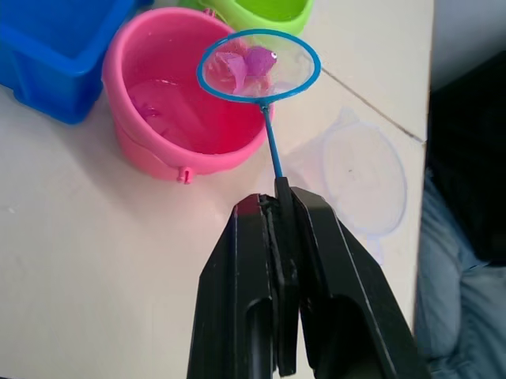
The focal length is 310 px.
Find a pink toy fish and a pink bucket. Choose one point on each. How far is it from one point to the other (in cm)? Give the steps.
Pink toy fish: at (258, 59), depth ~ 19.4 cm
Pink bucket: at (178, 132), depth ~ 27.1 cm
Offset in the image plane ~ 7.6 cm
Depth offset = 27.1 - 19.4 = 7.7 cm
Total distance = sqrt(offset in the image plane**2 + depth offset**2) = sqrt(7.6**2 + 7.7**2) = 10.8 cm
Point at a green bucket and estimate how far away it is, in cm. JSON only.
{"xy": [239, 13], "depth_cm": 23.9}
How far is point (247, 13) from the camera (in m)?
0.240
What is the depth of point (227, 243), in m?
0.068
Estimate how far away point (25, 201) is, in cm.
22.3
